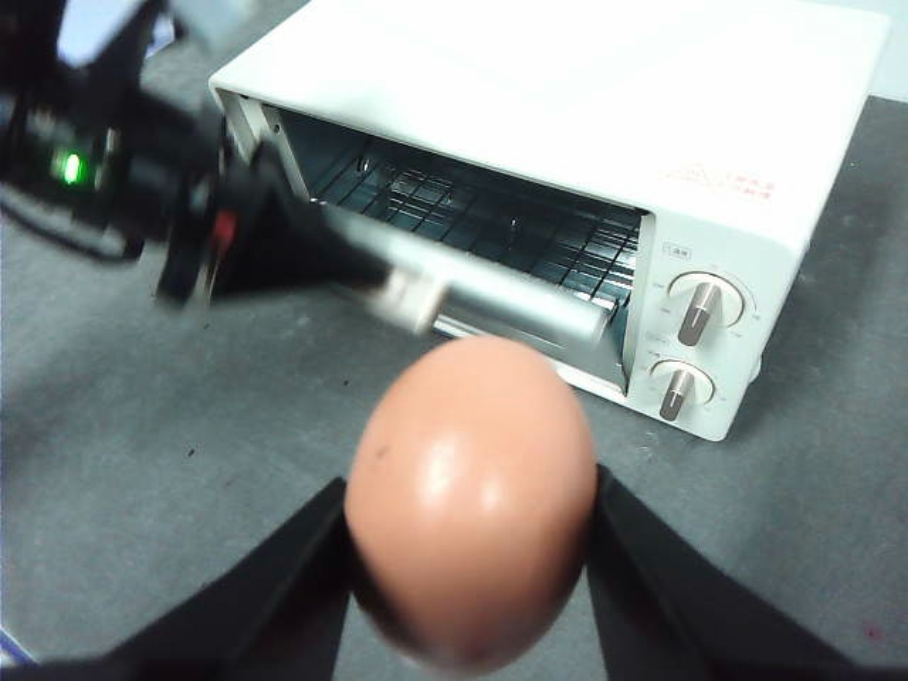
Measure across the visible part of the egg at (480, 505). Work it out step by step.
Real span ≈ 3.9 cm
Endpoints: (350, 480), (586, 526)
Apparent span = sqrt((586 - 350)^2 + (526 - 480)^2) = 240 px
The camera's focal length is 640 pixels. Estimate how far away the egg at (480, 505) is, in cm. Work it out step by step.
Depth = focal length * real span / apparent span = 640 * 3.9 / 240 = 10.4 cm
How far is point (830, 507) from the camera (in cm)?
40.3
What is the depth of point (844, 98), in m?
0.326
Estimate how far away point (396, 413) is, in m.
0.105
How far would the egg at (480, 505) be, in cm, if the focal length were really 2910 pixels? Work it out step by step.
Depth = focal length * real span / apparent span = 2910 * 3.9 / 240 = 47.3 cm
